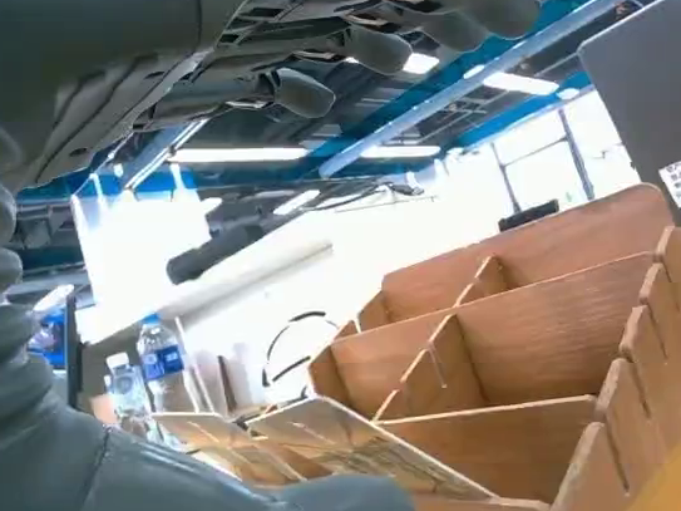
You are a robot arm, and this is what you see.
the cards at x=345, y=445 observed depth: 151 millimetres
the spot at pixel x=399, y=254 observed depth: 659 millimetres
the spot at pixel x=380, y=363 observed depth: 302 millimetres
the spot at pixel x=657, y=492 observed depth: 142 millimetres
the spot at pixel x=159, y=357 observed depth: 951 millimetres
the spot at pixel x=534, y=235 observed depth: 267 millimetres
